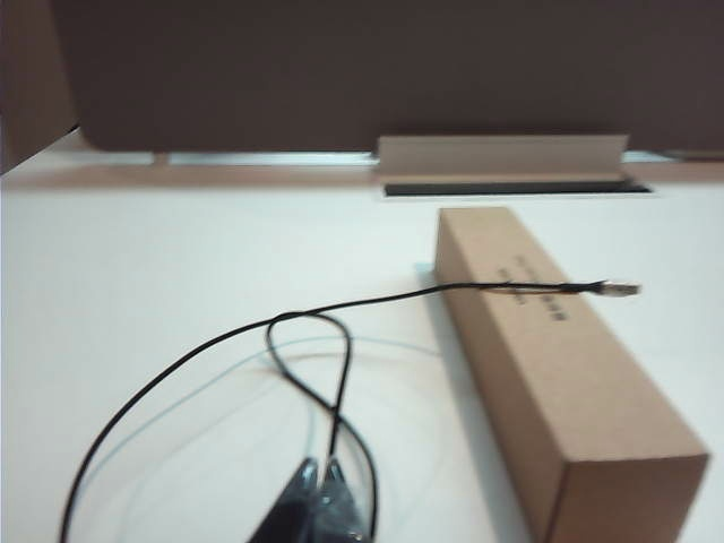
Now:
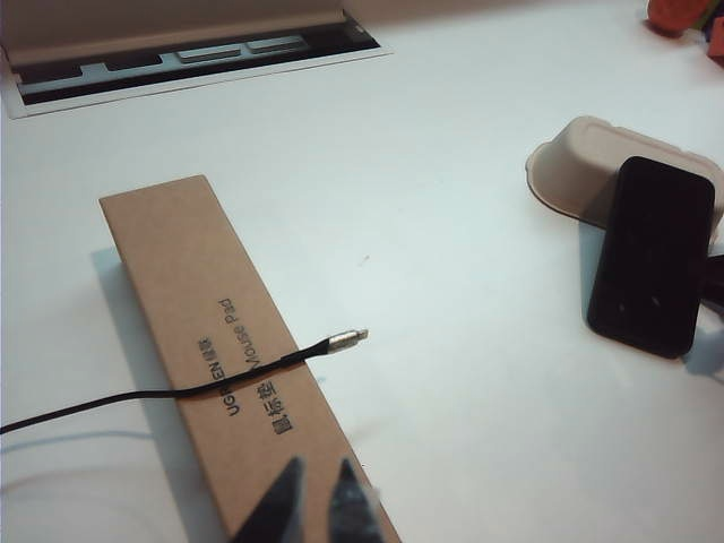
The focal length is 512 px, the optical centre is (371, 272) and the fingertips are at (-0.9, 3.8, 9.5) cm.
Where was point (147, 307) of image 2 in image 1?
[463, 249]
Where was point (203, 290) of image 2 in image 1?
[504, 249]
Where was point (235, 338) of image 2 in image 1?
[526, 273]
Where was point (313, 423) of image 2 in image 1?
[585, 321]
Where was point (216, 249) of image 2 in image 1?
[515, 235]
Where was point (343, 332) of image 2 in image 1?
[616, 282]
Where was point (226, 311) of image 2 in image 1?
[520, 261]
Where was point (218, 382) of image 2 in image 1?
[511, 284]
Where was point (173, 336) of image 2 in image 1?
[480, 264]
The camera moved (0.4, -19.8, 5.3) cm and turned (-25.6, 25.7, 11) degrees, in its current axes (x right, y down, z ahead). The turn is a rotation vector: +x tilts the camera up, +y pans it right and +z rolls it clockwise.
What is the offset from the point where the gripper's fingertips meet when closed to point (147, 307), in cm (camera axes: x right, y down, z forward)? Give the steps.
Same point in image 1: (463, 249)
Lens distortion: small
Without the rotation = (463, 249) rotated by (25.6, -25.7, -11) degrees = (190, -5)
Disparity in y = -5 - 307 = -312 px
Pixels from centre = -5 - 272 = -277 px
Depth = (focal length · move down - pixels from centre · move ahead) / disparity = (512 · (-19.8) - (-277) · 5.3) / (-312) = (-10137.6 - (-1468.1)) / (-312) = -8669.5 / (-312) = 27.8 cm
Right of the camera ≈ -12.0 cm
Down from the camera ≈ 1.8 cm
From the fingertips = (right, down, depth) - fingertips = (-12.0, 1.8, 27.8) - (-0.9, 3.8, 9.5) = (-11.1, -2.0, 18.3) cm
Between the fingers? no
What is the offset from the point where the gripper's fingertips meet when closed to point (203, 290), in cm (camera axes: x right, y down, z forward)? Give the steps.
Same point in image 1: (504, 249)
Lens distortion: small
Without the rotation = (504, 249) rotated by (25.6, -25.7, -11) degrees = (237, -9)
Disparity in y = -9 - 290 = -299 px
Pixels from centre = -9 - 272 = -281 px
Depth = (focal length · move down - pixels from centre · move ahead) / disparity = (512 · (-19.8) - (-281) · 5.3) / (-299) = (-10137.6 - (-1489.3)) / (-299) = -8648.3 / (-299) = 28.9 cm
Right of the camera = (x - centre x) · depth / focal length = (203 - 371) · 28.9 / 512 = -9.5 cm
Down from the camera = (y - centre y) · depth / focal length = (290 - 272) · 28.9 / 512 = 1.0 cm
From the fingertips = (right, down, depth) - fingertips = (-9.5, 1.0, 28.9) - (-0.9, 3.8, 9.5) = (-8.6, -2.8, 19.4) cm
Between the fingers? no
